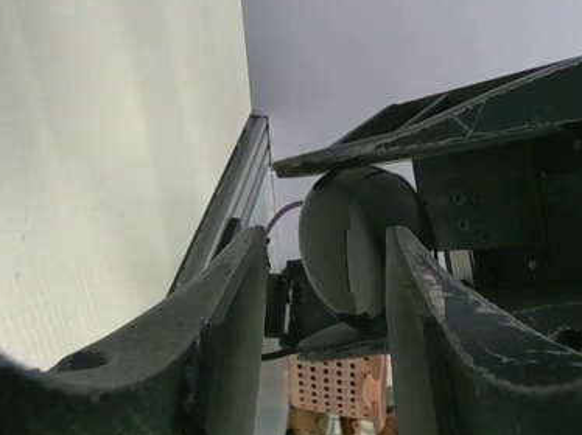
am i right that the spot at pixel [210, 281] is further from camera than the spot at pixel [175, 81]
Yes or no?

no

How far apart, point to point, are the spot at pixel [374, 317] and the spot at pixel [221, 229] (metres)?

0.467 m

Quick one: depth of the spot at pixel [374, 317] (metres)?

0.172 m

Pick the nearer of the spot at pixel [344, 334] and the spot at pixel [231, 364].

the spot at pixel [231, 364]

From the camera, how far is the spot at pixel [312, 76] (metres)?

0.782 m

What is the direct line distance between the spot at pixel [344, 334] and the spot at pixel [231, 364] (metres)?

0.097 m

